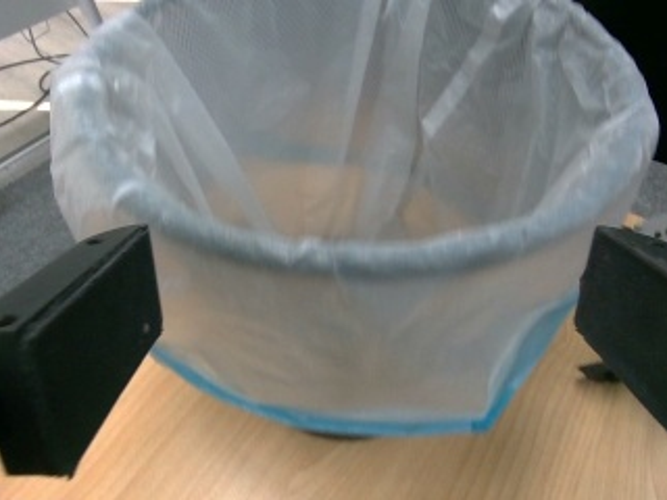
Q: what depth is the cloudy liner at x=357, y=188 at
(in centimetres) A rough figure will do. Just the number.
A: 37
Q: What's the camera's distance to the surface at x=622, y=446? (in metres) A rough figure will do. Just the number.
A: 0.35
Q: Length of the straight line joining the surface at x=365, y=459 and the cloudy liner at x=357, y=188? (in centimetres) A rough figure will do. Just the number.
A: 21
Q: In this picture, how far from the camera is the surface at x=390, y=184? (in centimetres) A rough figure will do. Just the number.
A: 36
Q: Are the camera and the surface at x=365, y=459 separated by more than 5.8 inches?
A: yes
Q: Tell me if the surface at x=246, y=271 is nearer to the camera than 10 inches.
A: yes
